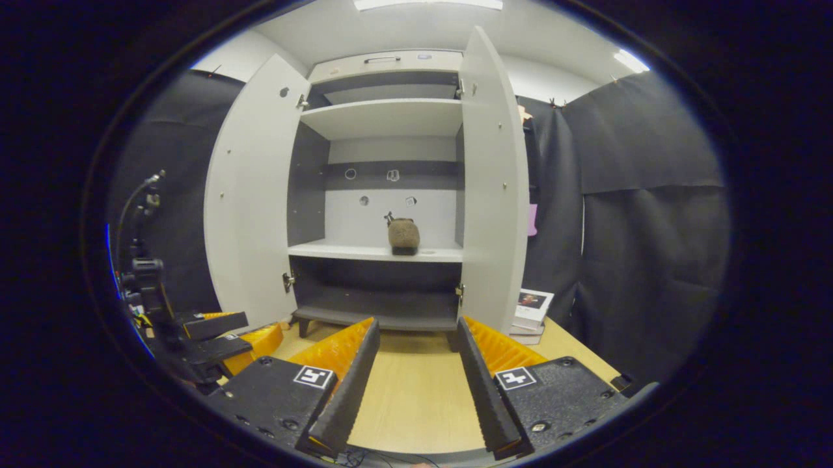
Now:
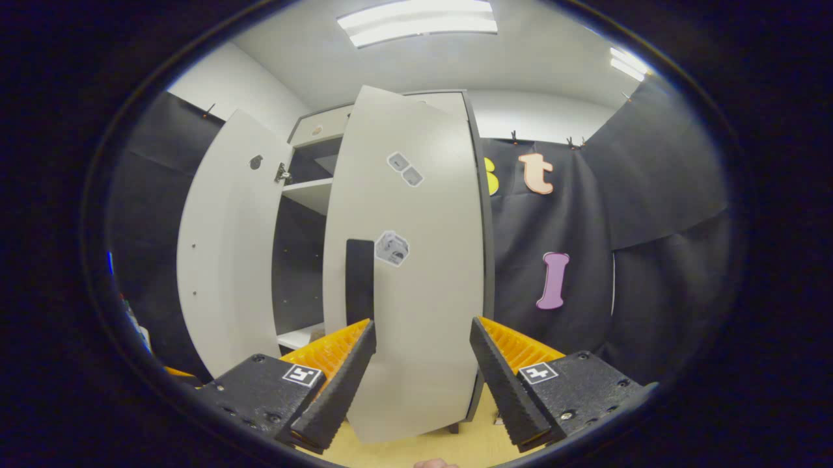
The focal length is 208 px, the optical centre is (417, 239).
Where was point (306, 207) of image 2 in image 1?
[315, 131]
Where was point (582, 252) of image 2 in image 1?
[555, 192]
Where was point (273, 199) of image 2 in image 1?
[294, 122]
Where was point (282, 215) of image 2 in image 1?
[298, 137]
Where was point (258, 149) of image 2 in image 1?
[285, 83]
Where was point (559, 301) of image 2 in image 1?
[534, 231]
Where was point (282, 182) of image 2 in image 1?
[301, 108]
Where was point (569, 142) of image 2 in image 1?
[551, 101]
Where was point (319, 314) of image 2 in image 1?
[321, 230]
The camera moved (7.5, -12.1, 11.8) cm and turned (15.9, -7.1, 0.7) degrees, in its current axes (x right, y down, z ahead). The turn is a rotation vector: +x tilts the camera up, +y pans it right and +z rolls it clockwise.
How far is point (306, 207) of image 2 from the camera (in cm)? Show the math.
Match in image 1: (315, 131)
Lens distortion: too large to triangulate
Estimated depth ≈ 59.1 cm
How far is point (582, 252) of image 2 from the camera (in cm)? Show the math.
Match in image 1: (555, 192)
Lens distortion: too large to triangulate
Estimated depth ≈ 73.8 cm
